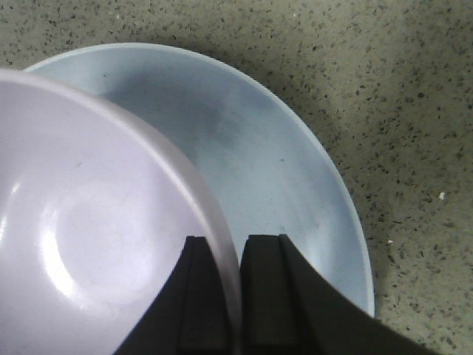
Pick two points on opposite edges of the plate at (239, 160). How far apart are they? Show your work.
Real size ≈ 15.6 cm
Edges: (107, 44), (371, 277)
Apparent size = sqrt((371 - 107)^2 + (277 - 44)^2) = 352 px
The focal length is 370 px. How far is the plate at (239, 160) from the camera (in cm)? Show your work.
Depth = focal length * real size / apparent size = 370 * 15.6 / 352 = 16.4 cm
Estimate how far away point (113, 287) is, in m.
0.167
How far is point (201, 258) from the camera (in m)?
0.101
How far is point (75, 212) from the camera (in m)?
0.166
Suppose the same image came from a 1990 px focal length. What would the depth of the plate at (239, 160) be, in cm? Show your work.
Depth = focal length * real size / apparent size = 1990 * 15.6 / 352 = 88.2 cm
